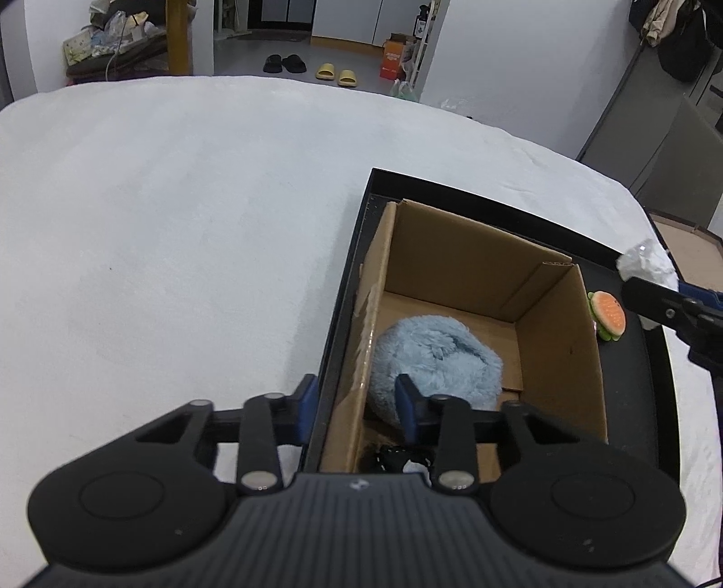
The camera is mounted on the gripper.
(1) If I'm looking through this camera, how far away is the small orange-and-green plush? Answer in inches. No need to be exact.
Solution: 12 inches.
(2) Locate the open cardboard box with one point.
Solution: (452,253)
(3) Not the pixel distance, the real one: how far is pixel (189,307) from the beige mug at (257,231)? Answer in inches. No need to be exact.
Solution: No beige mug visible.
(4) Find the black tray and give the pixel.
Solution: (506,215)
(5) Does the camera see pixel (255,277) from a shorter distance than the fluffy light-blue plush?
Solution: No.
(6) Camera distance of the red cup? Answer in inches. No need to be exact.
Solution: Red cup not found.
